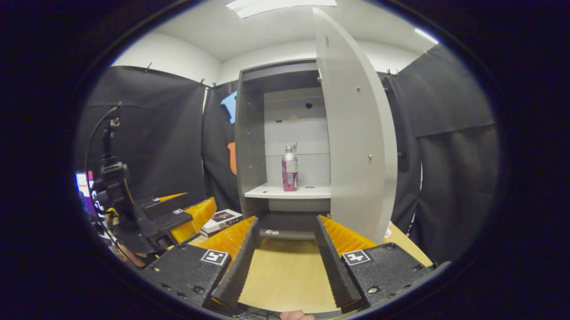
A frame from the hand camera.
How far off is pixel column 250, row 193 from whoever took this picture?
approximately 22.1 in
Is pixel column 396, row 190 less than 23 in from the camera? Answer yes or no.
no
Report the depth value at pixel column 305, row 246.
approximately 24.8 in
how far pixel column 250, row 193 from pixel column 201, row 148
approximately 35.5 in
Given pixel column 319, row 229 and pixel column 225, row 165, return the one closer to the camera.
pixel column 319, row 229
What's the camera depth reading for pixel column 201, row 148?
approximately 45.0 in
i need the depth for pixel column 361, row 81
approximately 5.1 in
